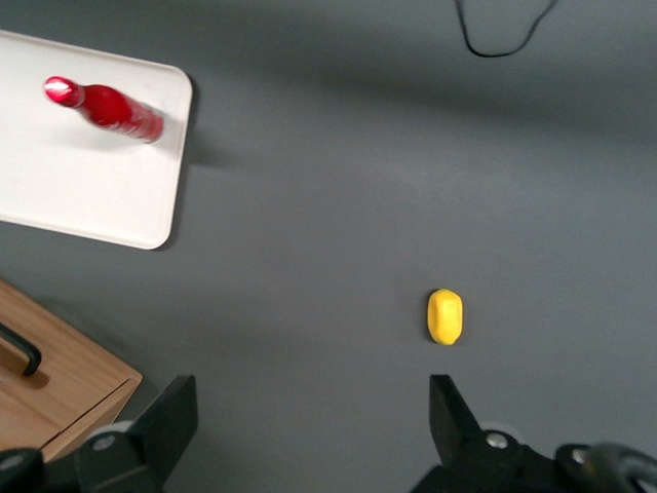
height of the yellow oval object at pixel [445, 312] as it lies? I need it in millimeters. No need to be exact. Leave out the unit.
46
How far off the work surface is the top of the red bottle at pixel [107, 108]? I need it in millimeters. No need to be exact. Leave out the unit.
182
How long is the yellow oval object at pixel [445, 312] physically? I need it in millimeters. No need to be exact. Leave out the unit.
80
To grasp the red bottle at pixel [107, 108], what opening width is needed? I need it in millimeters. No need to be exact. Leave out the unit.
47
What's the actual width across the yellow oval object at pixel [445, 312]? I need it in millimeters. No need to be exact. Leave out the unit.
49
